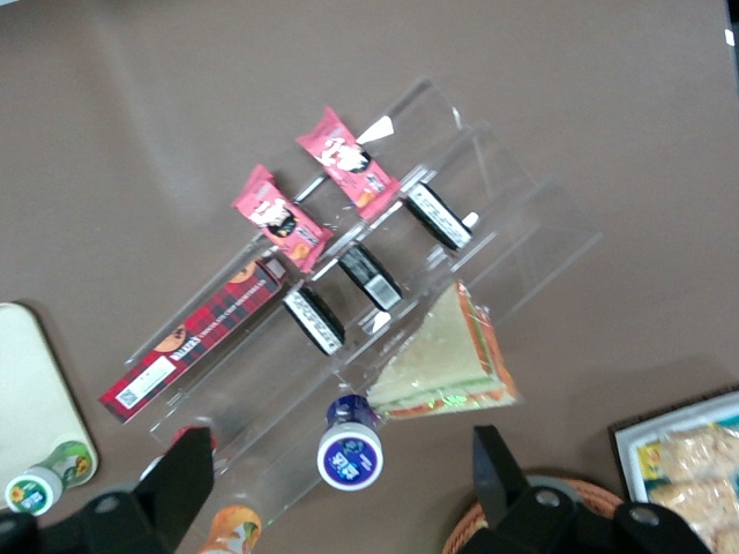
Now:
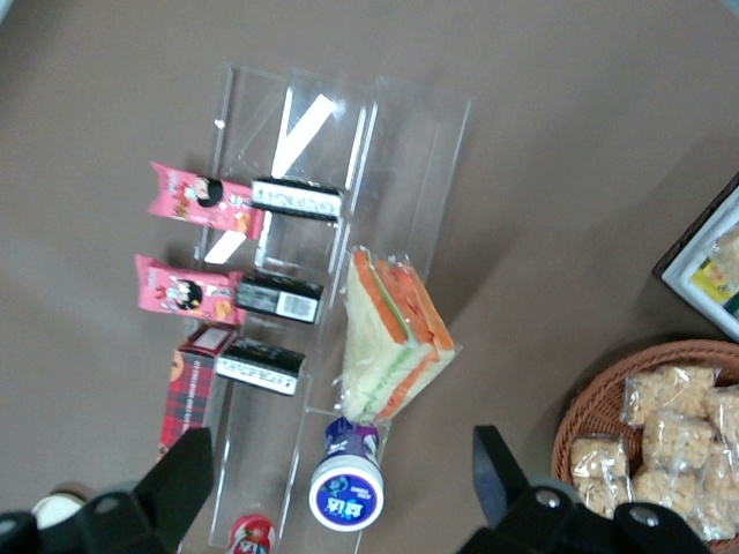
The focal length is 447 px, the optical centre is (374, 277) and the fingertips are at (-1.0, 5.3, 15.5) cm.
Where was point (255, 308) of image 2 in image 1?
[351, 273]
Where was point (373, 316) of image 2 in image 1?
[466, 339]
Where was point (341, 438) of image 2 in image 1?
[357, 411]
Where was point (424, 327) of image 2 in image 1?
[498, 369]
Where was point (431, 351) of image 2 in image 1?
[500, 389]
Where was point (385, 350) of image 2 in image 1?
[468, 369]
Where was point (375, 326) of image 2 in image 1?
[465, 347]
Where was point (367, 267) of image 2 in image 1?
[466, 300]
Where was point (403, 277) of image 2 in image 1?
[485, 323]
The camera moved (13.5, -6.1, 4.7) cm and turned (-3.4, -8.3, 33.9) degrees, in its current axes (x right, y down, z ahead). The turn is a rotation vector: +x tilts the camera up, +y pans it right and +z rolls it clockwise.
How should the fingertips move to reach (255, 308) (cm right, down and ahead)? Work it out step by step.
In image 1: (351, 273)
Lens distortion: small
With the camera's turn undone = (351, 273) rotated by (3.4, 8.3, -33.9) degrees = (406, 243)
Parallax in x = 406 − 255 = 151 px
Pixels from centre = 406 − 374 = 32 px
Depth = (focal length × move right − pixels from centre × move ahead) / parallax = (447 × 13.5 − 32 × 4.7) / 151 = (6034.5 − 150.4) / 151 = 5884.1 / 151 = 39.0 cm
Right of the camera = (x − centre x) × depth / focal length = (255 − 374) × 39.0 / 447 = -10.4 cm
Down from the camera = (y − centre y) × depth / focal length = (308 − 277) × 39.0 / 447 = 2.7 cm
Offset = (right, down, depth) − fingertips = (-10.4, 2.7, 39.0) − (-1.0, 5.3, 15.5) = (-9.4, -2.6, 23.5) cm
Between the fingers? no
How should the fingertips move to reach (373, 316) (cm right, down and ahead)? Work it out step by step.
In image 1: (466, 339)
Lens distortion: small
With the camera's turn undone = (466, 339) rotated by (3.4, 8.3, -33.9) degrees = (544, 232)
Parallax in x = 544 − 373 = 171 px
Pixels from centre = 544 − 374 = 170 px
Depth = (focal length × move right − pixels from centre × move ahead) / parallax = (447 × 13.5 − 170 × 4.7) / 171 = (6034.5 − 799) / 171 = 5235.5 / 171 = 30.6 cm
Right of the camera = (x − centre x) × depth / focal length = (373 − 374) × 30.6 / 447 = -0.1 cm
Down from the camera = (y − centre y) × depth / focal length = (316 − 277) × 30.6 / 447 = 2.7 cm
Offset = (right, down, depth) − fingertips = (-0.1, 2.7, 30.6) − (-1.0, 5.3, 15.5) = (0.9, -2.6, 15.1) cm
Between the fingers? no
